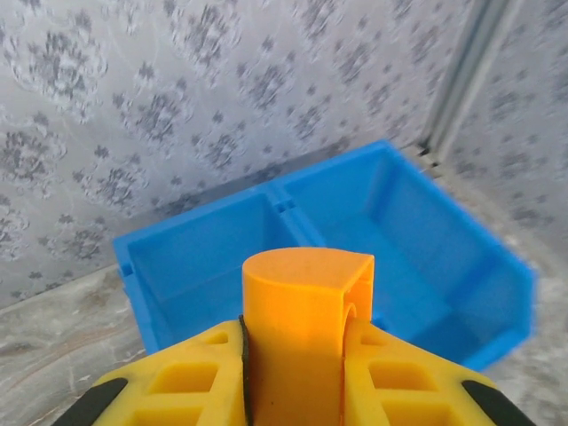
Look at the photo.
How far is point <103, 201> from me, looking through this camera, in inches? ~14.1 inches.
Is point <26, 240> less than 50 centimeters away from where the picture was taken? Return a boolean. True
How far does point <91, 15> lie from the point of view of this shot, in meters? ~0.247 meters.
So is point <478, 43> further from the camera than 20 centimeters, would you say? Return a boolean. True
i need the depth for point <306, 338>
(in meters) ~0.074 meters.
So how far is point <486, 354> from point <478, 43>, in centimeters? ~39.9 centimeters.
